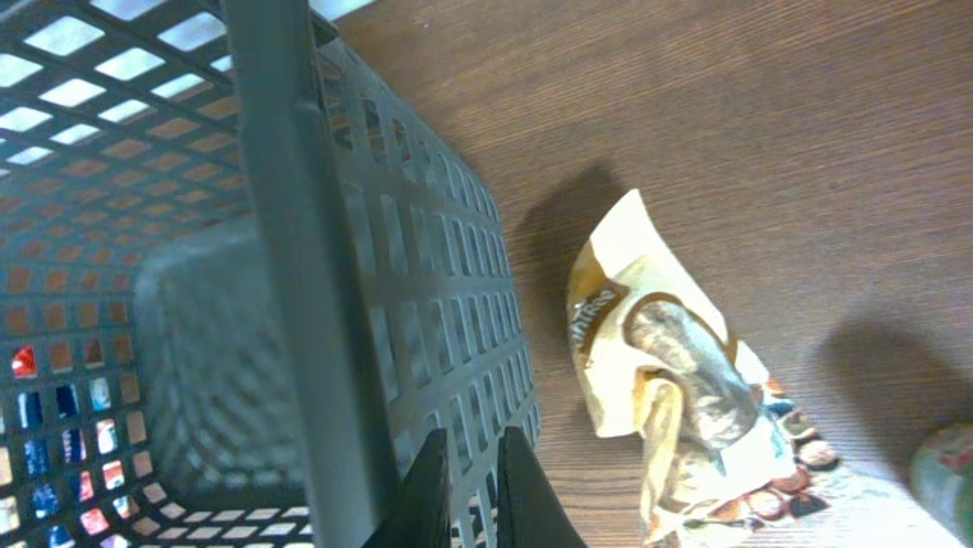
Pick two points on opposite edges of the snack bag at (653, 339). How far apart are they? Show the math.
True size ~ 17.8 cm
Endpoints: (600, 221), (727, 503)
Size in pixels = sqrt((727 - 600)**2 + (503 - 221)**2) = 309 px
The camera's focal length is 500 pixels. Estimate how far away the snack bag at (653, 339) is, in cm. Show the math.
Depth = focal length * true size / size in pixels = 500 * 17.8 / 309 = 28.8 cm
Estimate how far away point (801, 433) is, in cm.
30.0
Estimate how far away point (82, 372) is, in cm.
39.0
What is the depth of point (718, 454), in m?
0.27
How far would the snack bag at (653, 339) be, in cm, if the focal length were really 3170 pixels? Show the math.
Depth = focal length * true size / size in pixels = 3170 * 17.8 / 309 = 182.6 cm
